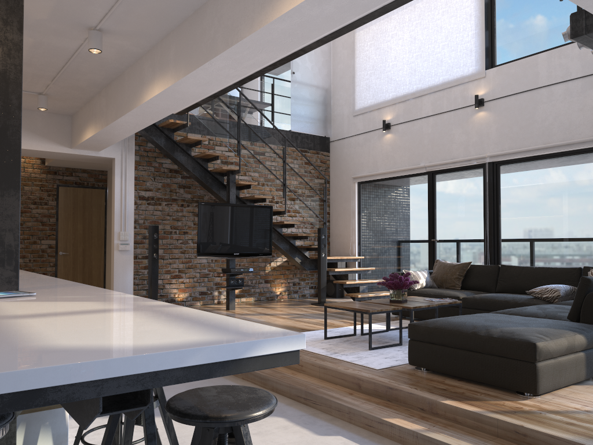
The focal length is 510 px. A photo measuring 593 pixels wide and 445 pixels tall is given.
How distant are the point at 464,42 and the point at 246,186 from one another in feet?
12.2

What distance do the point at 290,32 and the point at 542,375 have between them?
8.40 feet

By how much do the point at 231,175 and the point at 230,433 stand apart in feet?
19.5

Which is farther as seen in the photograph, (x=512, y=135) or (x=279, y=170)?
(x=279, y=170)

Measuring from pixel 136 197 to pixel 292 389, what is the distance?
15.1 feet

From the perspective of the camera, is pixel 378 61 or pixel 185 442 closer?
pixel 185 442

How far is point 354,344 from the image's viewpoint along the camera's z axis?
475cm

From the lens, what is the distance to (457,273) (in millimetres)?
6507

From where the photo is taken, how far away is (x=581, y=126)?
19.5 feet

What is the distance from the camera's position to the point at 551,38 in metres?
6.32

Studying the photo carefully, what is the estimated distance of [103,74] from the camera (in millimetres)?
5238

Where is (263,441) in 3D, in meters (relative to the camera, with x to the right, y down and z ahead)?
(-0.19, 1.21, 2.94)

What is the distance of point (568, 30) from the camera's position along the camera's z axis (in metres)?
3.94

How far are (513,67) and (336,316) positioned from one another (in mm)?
3955

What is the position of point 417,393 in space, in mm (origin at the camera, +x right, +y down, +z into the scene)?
(752, 1011, 3182)

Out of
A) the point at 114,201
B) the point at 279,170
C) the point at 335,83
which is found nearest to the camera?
the point at 114,201

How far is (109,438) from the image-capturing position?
6.64 feet

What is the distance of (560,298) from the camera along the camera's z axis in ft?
16.7

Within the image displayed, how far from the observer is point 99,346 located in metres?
1.05

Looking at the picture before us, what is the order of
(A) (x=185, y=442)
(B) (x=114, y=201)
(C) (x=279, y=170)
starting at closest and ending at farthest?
(A) (x=185, y=442) → (B) (x=114, y=201) → (C) (x=279, y=170)

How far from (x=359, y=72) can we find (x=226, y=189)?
327 cm

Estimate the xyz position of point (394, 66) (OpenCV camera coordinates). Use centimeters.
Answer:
(159, -265, 830)

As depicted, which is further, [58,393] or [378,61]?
[378,61]
